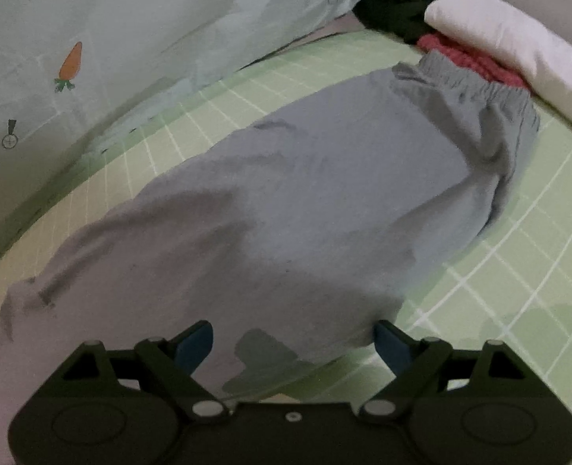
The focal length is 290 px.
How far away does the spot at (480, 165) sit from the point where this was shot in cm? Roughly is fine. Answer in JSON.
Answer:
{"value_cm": 20}
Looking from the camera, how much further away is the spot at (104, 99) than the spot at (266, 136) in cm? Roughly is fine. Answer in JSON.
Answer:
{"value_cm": 5}
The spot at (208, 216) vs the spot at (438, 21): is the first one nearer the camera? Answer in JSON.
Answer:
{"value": true}
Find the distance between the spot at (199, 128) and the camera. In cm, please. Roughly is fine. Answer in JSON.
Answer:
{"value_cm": 36}
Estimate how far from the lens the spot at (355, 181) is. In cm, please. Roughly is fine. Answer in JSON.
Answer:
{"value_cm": 23}
